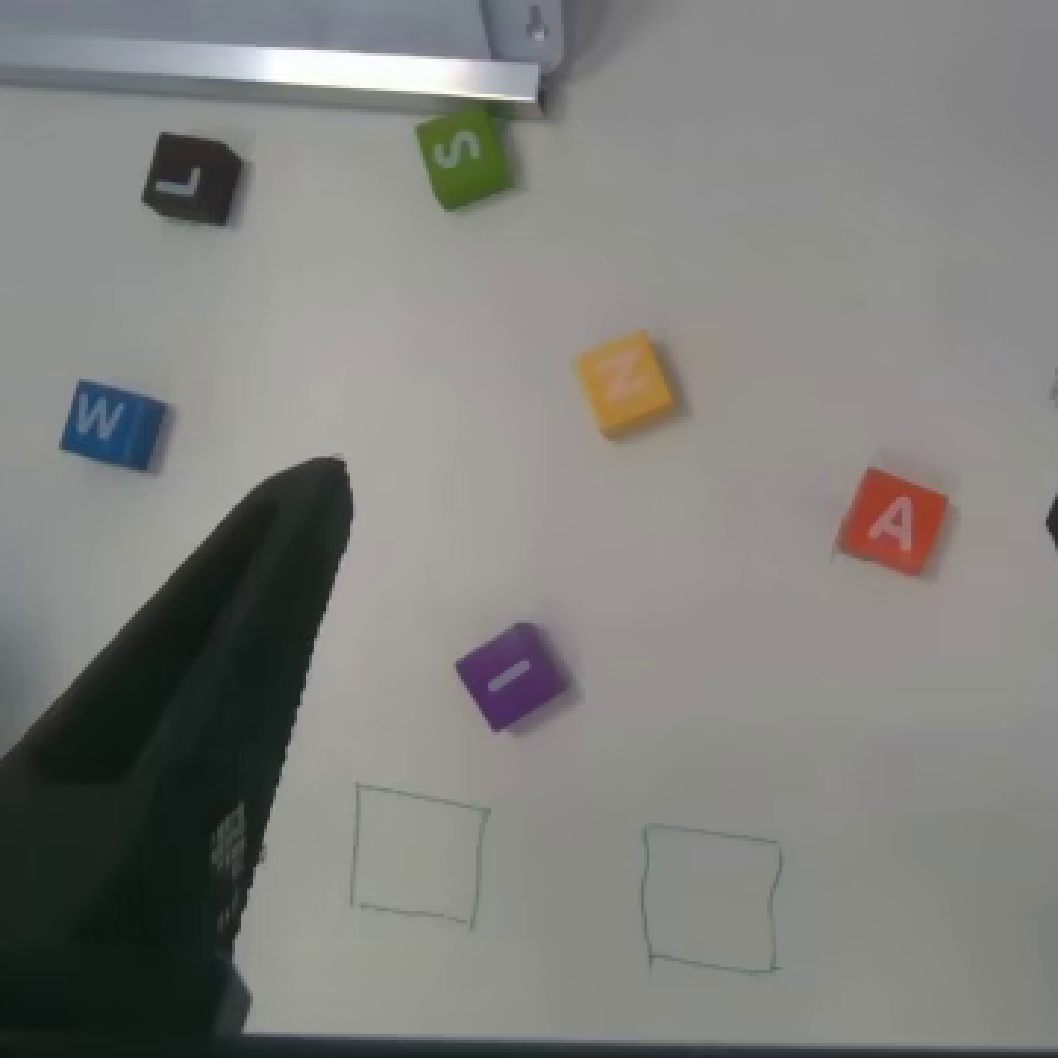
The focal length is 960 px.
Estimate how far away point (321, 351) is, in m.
0.382
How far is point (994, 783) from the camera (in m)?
0.338
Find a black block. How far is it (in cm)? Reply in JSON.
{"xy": [192, 186], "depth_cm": 37.7}
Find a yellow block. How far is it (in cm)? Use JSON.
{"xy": [621, 371], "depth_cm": 35.1}
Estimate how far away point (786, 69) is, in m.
0.371
